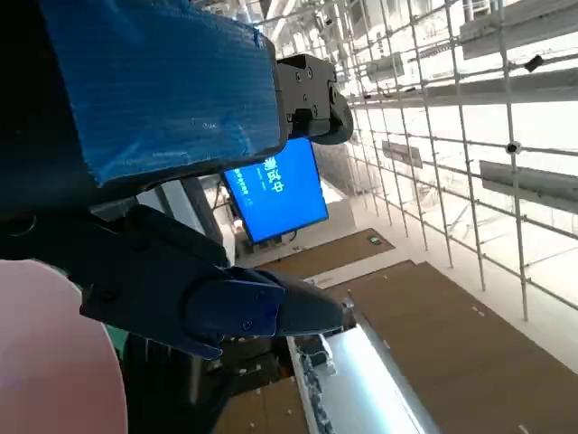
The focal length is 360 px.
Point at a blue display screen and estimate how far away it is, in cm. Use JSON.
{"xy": [275, 189], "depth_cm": 133.8}
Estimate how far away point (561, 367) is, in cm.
213.9
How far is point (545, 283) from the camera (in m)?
2.731
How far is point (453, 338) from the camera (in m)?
2.532
